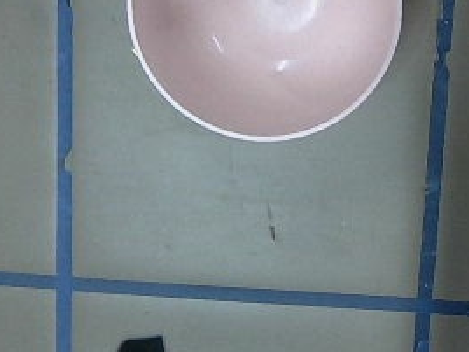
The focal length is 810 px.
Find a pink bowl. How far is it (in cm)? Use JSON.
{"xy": [265, 2], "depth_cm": 50.0}
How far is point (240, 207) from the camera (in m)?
0.529
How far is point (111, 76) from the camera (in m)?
0.519
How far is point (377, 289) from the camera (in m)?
0.534
